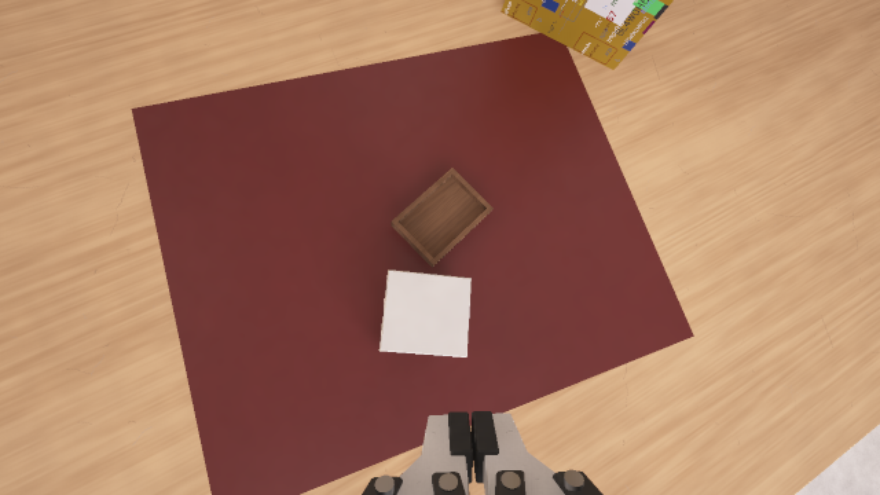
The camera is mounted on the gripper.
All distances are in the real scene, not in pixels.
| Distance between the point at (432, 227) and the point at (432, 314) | 0.092 meters |
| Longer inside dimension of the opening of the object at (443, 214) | 0.066 meters |
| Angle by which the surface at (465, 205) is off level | 1 deg |
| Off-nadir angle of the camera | 16 deg |
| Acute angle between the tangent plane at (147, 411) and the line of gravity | 90 deg |
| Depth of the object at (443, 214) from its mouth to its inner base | 0.008 meters |
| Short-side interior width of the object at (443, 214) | 0.043 meters |
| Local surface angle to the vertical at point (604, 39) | 0 deg |
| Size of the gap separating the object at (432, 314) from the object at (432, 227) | 0.015 meters |
